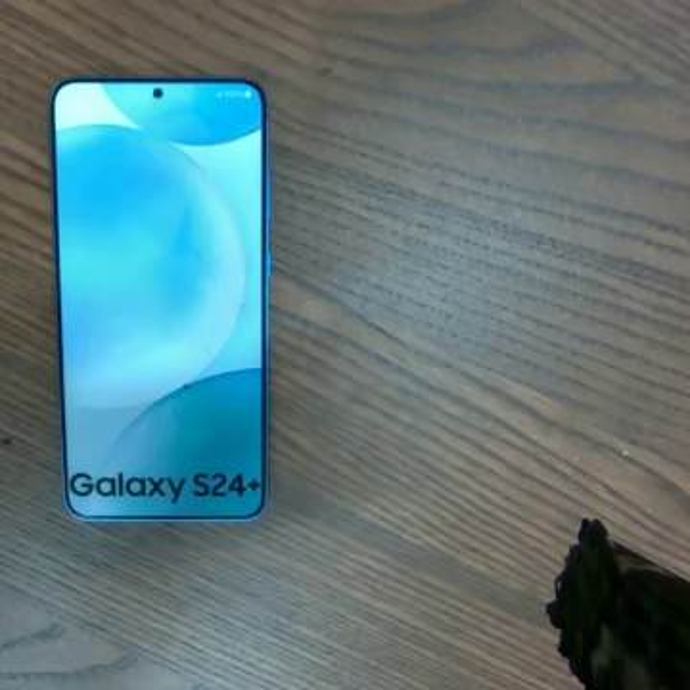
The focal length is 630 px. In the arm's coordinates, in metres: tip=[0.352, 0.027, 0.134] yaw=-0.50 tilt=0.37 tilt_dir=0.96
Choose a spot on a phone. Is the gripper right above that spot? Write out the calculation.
Phone: pixel (163, 307)
Spot straight below the gripper: (258, 406)
Error right in the picture ≈ -0.034 m
Error up in the picture ≈ 0.036 m
Picture right, in the arm's axes = (cos(yaw), sin(yaw)) = (cos(-0.50), sin(-0.50)) = (0.878, -0.479)
Picture up, in the arm's axes = (-sin(yaw), cos(yaw)) = (0.479, 0.878)
Move = error right · picture right + error up · picture up = -0.034 · (0.878, -0.479) + 0.036 · (0.479, 0.878) = (-0.013, 0.048) m
Goal = tip + move = (0.352, 0.027) + (-0.013, 0.048) = (0.339, 0.075) m
Distance to move = √((-0.013)² + 0.048²) = 0.050 m
Lined up (within 0.02 m)? 0.050 ≥ 0.02, so no
